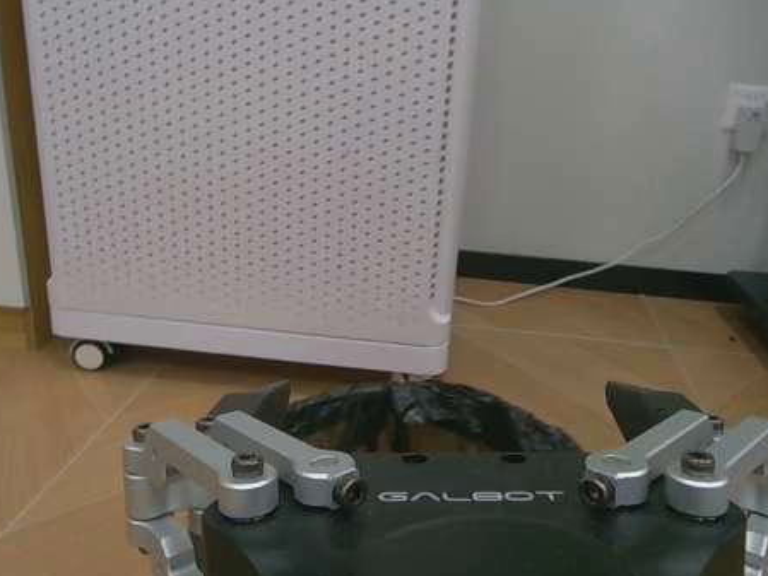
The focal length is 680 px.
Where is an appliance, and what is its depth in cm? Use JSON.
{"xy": [235, 77], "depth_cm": 82.1}
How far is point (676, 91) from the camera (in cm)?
126.7
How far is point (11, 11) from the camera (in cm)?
86.9
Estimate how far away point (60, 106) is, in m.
0.85
